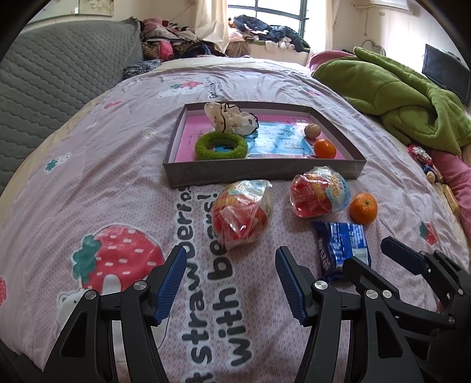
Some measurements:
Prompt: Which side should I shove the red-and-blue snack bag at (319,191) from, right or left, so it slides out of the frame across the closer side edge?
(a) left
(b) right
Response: a

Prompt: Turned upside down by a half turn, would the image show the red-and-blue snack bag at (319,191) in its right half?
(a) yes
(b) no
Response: b

